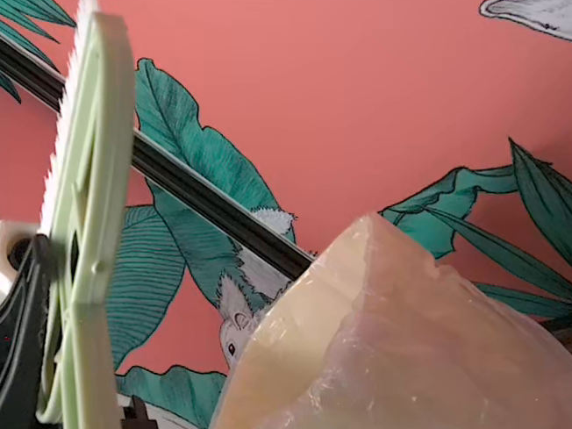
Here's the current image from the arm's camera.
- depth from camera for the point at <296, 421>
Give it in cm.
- Approximately 38.1 cm
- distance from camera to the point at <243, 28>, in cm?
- Approximately 66.0 cm
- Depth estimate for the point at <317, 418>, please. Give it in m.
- Approximately 0.375 m
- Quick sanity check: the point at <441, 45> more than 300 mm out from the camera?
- Yes
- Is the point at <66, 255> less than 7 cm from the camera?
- No
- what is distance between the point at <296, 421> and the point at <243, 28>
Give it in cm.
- Approximately 41.9 cm
